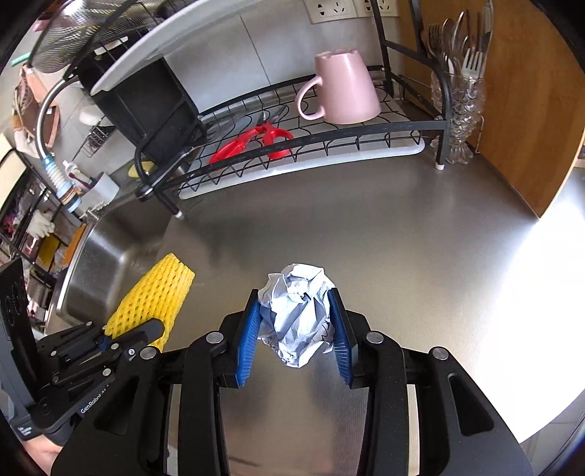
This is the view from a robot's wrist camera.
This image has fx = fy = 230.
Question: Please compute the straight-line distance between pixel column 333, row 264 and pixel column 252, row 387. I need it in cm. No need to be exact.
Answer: 14 centimeters

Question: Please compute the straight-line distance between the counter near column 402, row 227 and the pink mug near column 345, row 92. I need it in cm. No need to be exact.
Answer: 18 centimeters

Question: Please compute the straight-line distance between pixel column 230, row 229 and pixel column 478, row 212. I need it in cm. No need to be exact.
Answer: 31 centimeters

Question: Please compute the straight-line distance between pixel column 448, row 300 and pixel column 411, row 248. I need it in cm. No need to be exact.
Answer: 6 centimeters

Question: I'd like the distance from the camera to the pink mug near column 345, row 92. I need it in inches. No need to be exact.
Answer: 9 inches

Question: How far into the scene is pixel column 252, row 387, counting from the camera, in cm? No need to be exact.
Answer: 17 centimeters

